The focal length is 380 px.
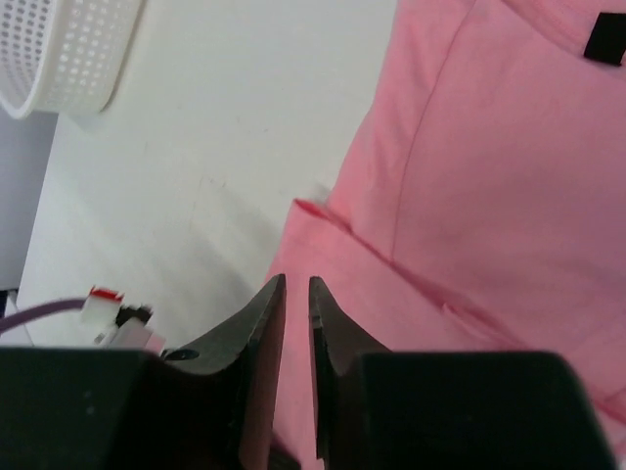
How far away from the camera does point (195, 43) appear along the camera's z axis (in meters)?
0.362

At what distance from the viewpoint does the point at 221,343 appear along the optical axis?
82mm

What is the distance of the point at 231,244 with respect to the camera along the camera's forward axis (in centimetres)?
33.1

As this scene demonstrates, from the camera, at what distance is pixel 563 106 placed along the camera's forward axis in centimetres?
18.5

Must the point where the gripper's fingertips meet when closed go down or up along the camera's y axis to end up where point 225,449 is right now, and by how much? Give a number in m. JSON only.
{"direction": "down", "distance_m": 0.017}

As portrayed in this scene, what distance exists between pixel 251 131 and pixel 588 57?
0.743ft

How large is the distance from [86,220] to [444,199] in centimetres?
47.0

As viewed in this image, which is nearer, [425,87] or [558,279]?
[558,279]

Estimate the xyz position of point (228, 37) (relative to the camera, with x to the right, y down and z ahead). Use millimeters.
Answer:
(-74, -178, 333)

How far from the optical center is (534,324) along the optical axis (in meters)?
0.193

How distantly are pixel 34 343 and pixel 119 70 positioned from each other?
470mm

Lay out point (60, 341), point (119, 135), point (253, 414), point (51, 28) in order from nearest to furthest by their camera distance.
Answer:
point (253, 414)
point (51, 28)
point (119, 135)
point (60, 341)

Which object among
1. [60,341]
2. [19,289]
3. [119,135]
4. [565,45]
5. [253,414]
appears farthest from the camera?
[19,289]

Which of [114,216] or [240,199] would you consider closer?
[240,199]

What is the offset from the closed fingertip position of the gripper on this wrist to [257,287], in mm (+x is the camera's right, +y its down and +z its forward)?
(-39, 21, 163)

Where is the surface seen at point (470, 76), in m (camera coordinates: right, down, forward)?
(0.088, -0.091, 0.212)

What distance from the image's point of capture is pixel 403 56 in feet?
0.773

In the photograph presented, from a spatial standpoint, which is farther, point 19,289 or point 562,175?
point 19,289

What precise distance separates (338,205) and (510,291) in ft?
0.390

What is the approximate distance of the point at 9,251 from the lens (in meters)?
0.679

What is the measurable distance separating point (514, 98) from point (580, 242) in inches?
3.17

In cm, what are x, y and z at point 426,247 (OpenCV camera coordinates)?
(6.7, 0.4, 22.7)

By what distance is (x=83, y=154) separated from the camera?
509mm

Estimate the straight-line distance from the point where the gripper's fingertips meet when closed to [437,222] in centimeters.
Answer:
11.1

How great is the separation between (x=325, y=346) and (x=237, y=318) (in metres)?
0.028

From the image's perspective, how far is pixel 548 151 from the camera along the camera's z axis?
7.47 inches

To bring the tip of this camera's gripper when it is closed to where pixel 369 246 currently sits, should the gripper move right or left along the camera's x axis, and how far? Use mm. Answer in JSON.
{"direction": "right", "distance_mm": 43}
